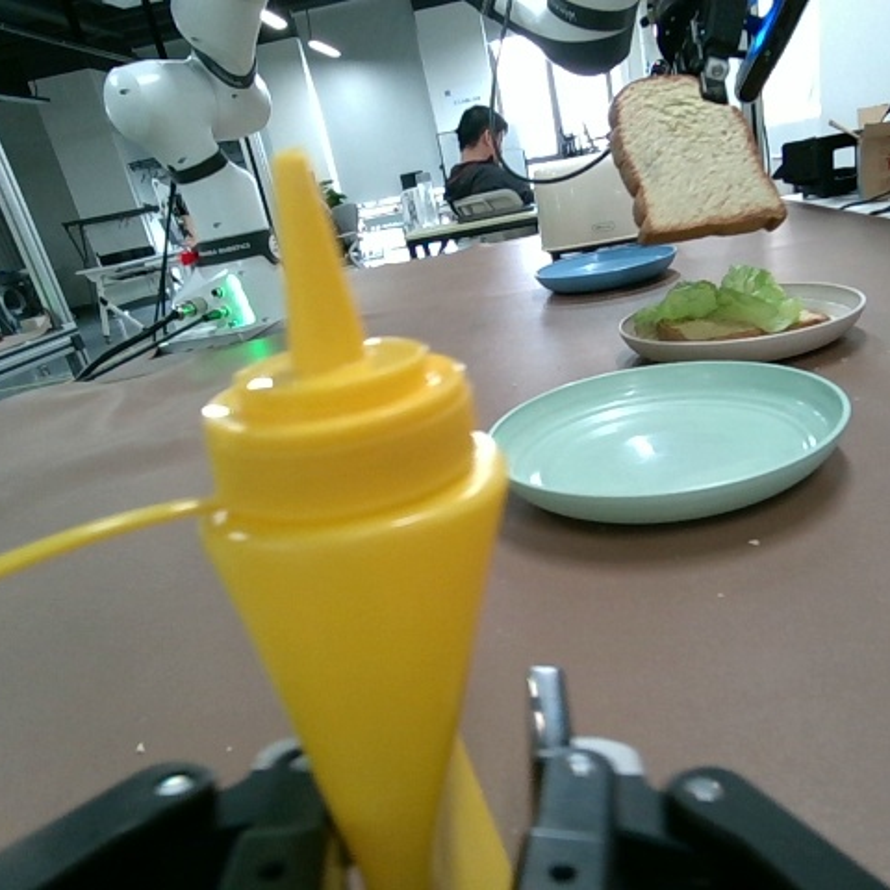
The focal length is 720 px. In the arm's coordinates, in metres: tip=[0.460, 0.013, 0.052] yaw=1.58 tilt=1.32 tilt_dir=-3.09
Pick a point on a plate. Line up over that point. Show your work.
Plate: pixel (655, 444)
Where the gripper would land: (479, 752)
Offset right in the picture ≈ 0.089 m
Offset up in the picture ≈ 0.260 m
Picture right, in the arm's axes = (cos(yaw), sin(yaw)) = (cos(1.58), sin(1.58)) = (-0.009, 1.000)
Picture up, in the arm's axes = (-sin(yaw), cos(yaw)) = (-1.000, -0.009)
Move = offset right × picture right + offset up × picture up = 0.089 × (-0.009, 1.000) + 0.260 × (-1.000, -0.009) = (-0.261, 0.087) m
Target = tip + move = (0.460, 0.013) + (-0.261, 0.087) = (0.199, 0.100) m
Distance to move = √((-0.261)² + 0.087²) = 0.275 m
Already lined up (within 0.02 m)? 0.275 ≥ 0.02, so no
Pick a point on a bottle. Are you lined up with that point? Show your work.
Bottle: pixel (351, 527)
Where the gripper would land: (479, 752)
Offset right in the picture ≈ 0.010 m, after correcting for the viewing angle (in raw pixels, the point is left of the landing spot)
Offset up in the picture ≈ -0.070 m, after correcting for the viewing angle (in raw pixels, the point is above the landing spot)
Picture right, in the arm's axes = (cos(yaw), sin(yaw)) = (cos(1.58), sin(1.58)) = (-0.009, 1.000)
Picture up, in the arm's axes = (-sin(yaw), cos(yaw)) = (-1.000, -0.009)
Move = offset right × picture right + offset up × picture up = 0.010 × (-0.009, 1.000) + (-0.070) × (-1.000, -0.009) = (0.070, 0.011) m
Target = tip + move = (0.460, 0.013) + (0.070, 0.011) = (0.530, 0.024) m
Distance to move = √(0.070² + 0.011²) = 0.071 m
Lined up (within 0.02 m)? 0.071 ≥ 0.02, so no
